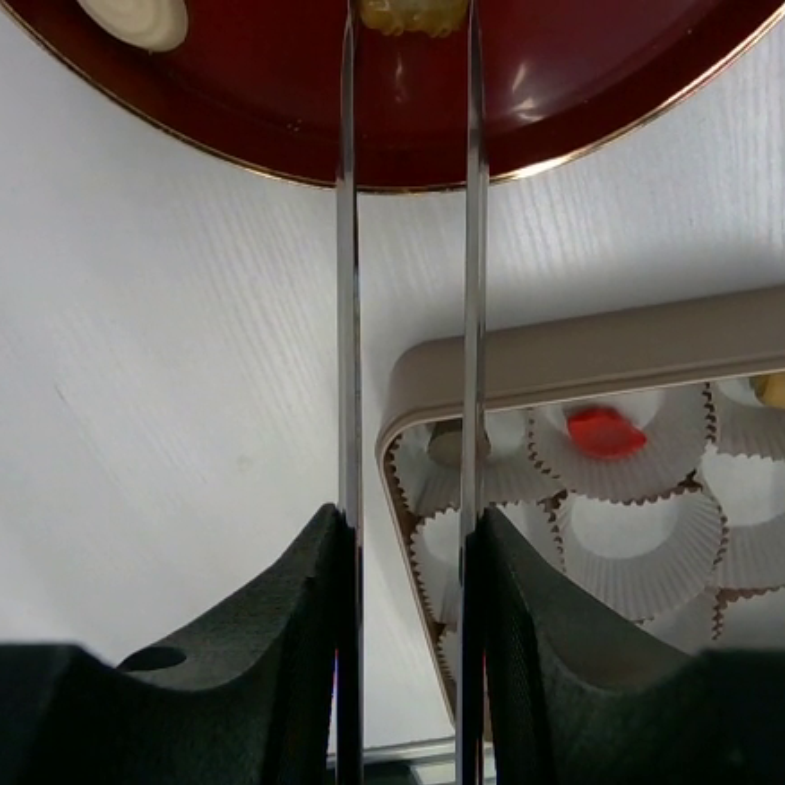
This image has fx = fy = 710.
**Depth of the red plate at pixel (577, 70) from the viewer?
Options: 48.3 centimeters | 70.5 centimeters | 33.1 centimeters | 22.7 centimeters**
22.7 centimeters

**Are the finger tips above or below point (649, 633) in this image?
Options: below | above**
above

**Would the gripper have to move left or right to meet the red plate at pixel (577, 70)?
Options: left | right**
right

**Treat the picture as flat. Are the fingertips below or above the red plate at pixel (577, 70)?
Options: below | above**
below

